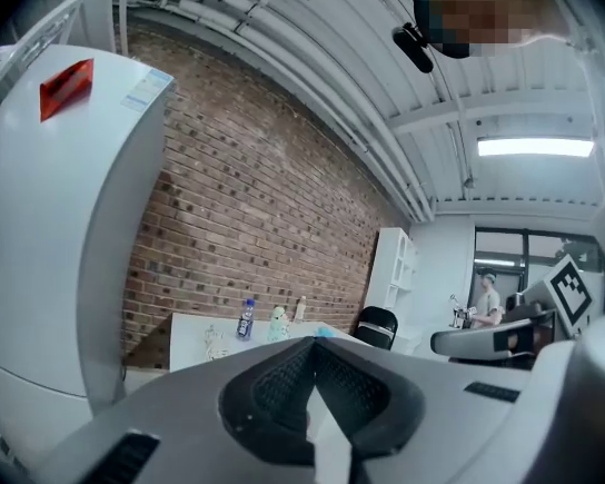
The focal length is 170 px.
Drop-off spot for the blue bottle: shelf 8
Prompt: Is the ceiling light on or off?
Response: On

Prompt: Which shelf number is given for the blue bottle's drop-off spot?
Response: Shelf 8

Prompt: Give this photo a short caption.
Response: Wide-angle gripper view of a brick-walled room

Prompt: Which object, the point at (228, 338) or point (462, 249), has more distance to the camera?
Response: point (462, 249)

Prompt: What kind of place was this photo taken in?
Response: It is an indoor room with a brick wall and exposed pipes along a white ceiling.

